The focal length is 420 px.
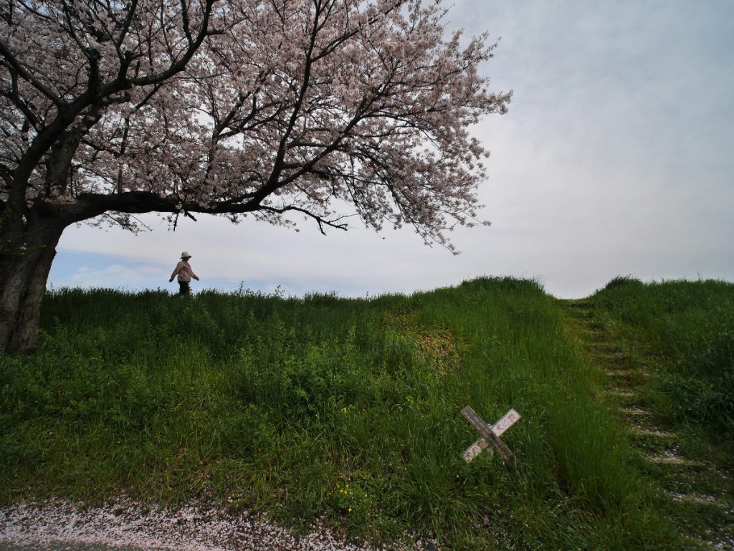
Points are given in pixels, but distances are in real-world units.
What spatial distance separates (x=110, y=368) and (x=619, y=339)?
1003 cm

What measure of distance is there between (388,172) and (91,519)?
7961mm

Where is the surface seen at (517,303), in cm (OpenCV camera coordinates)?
(363, 67, 1005)

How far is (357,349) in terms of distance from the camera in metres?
7.19

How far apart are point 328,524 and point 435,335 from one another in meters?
4.65

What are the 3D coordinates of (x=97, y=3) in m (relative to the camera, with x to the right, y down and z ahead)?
(-5.32, -5.38, 8.26)

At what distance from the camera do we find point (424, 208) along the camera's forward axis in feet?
32.5

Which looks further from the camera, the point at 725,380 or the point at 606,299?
the point at 606,299

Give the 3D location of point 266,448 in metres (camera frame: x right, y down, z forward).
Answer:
(-1.20, 2.06, 4.98)

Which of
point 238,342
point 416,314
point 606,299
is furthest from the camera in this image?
point 606,299

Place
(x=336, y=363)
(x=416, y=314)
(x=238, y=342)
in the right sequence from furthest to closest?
1. (x=416, y=314)
2. (x=238, y=342)
3. (x=336, y=363)

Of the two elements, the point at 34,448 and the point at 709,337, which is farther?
the point at 709,337

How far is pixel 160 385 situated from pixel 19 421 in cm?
188

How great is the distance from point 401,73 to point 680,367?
7390 millimetres

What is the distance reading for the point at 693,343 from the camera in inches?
307

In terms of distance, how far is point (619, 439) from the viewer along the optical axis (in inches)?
209

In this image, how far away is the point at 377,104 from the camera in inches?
317

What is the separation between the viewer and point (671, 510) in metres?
4.59

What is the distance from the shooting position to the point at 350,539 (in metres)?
4.09

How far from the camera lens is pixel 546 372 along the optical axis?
22.3ft

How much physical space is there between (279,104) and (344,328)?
5.20m

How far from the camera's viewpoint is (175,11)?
344 inches

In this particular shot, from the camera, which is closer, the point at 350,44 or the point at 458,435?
the point at 458,435
